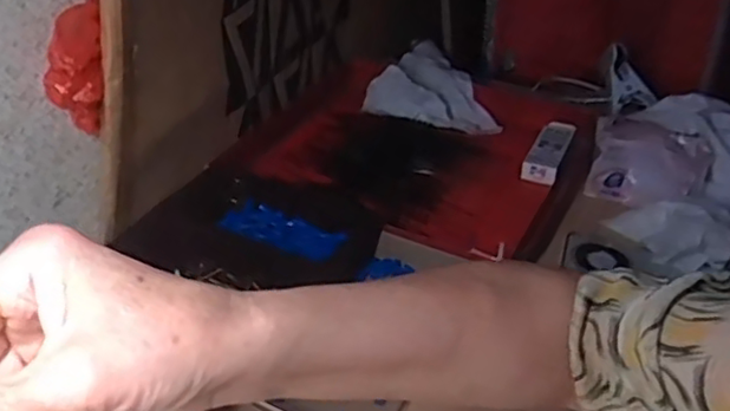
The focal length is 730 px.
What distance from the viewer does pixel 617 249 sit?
742mm

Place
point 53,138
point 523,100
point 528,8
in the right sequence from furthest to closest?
point 528,8 > point 523,100 > point 53,138

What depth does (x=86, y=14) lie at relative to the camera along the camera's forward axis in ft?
1.775

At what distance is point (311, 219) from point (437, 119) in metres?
0.268

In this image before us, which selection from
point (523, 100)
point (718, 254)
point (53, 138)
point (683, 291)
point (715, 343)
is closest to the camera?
point (715, 343)

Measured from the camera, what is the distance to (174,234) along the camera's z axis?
714 millimetres

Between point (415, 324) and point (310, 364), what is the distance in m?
0.058

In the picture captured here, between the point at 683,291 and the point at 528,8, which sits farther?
the point at 528,8

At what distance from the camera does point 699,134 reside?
869 mm

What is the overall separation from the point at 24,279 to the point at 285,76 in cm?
63.7

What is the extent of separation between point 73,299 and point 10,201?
0.343m

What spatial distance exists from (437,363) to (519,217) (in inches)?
19.31

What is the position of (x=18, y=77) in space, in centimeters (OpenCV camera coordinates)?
(-25.4, -9.4, 53.7)

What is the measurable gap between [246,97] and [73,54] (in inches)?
12.08

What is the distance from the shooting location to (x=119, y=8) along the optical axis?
0.547 meters

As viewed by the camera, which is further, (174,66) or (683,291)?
(174,66)

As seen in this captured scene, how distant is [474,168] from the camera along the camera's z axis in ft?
2.876

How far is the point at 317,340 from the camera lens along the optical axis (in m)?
0.306

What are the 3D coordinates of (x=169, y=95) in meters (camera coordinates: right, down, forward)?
(-0.174, -0.098, 0.653)

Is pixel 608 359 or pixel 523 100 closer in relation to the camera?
pixel 608 359

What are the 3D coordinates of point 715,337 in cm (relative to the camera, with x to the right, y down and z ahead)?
(16.5, 6.2, 34.5)

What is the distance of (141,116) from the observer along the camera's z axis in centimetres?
61.9

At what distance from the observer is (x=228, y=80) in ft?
2.488
